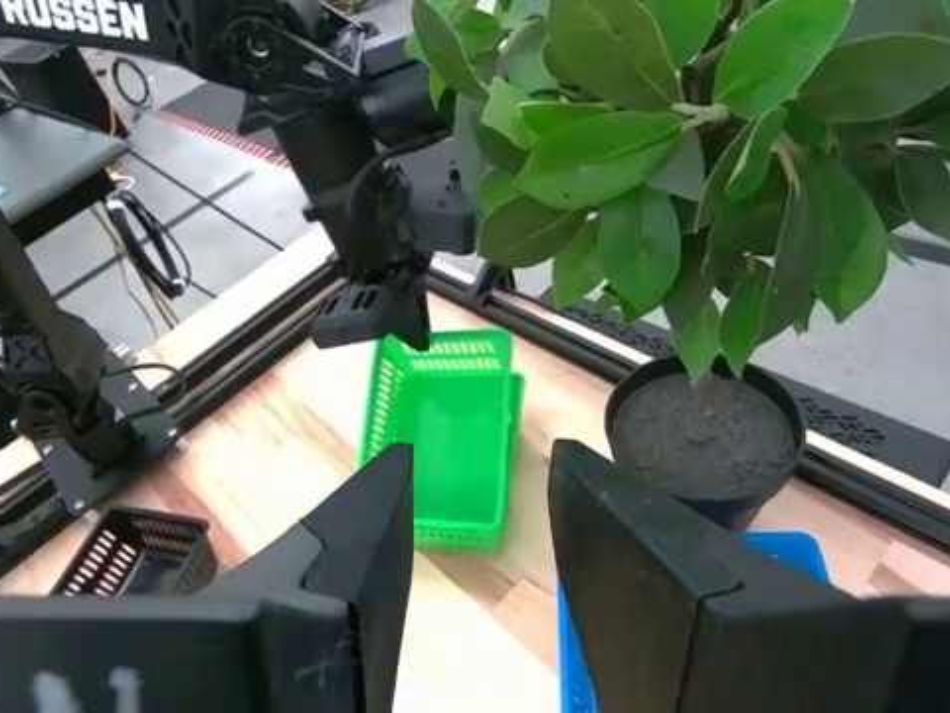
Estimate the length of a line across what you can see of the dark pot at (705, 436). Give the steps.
Actual size ≈ 12.2 cm
Opposite edges: (624, 380), (788, 475)
Size in pixels = √((788 − 624)² + (475 − 380)²) = 190 px
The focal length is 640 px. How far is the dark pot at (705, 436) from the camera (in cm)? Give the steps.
Distance from the camera = focal length × actual size ÷ size in pixels = 640 × 12.2 ÷ 190 = 41.1 cm
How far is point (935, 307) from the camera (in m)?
1.584
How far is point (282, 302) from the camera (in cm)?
81.3
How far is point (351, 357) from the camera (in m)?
0.718
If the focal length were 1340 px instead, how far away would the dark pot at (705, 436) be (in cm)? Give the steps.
Distance from the camera = focal length × actual size ÷ size in pixels = 1340 × 12.2 ÷ 190 = 86.0 cm
